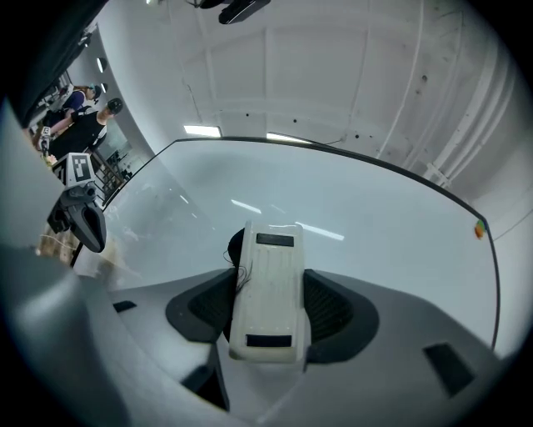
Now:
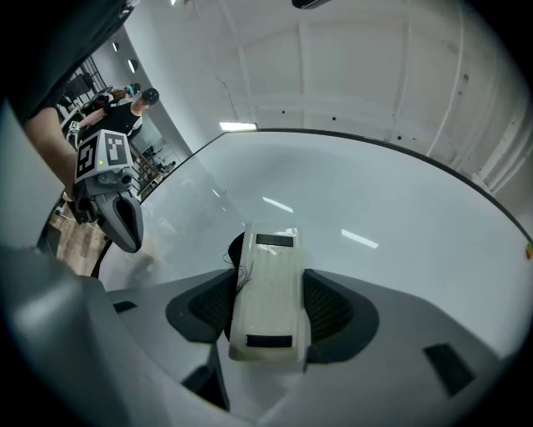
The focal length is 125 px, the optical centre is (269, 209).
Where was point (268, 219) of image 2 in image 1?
[175, 212]
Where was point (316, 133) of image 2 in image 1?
[237, 139]
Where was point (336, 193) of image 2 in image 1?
[223, 188]
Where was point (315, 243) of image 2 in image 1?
[195, 225]
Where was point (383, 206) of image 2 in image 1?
[254, 194]
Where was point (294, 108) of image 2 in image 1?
[257, 110]
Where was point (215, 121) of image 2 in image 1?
[179, 124]
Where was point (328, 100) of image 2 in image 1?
[289, 103]
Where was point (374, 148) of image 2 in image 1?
[278, 146]
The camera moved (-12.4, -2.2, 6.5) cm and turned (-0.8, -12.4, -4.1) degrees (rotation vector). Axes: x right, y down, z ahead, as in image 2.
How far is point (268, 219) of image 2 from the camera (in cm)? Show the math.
In image 1: (175, 212)
Lens distortion: too large to triangulate
Estimated depth ≈ 16.6 cm
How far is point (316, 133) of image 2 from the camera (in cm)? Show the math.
In image 1: (237, 139)
Lens distortion: too large to triangulate
Estimated depth ≈ 28.1 cm
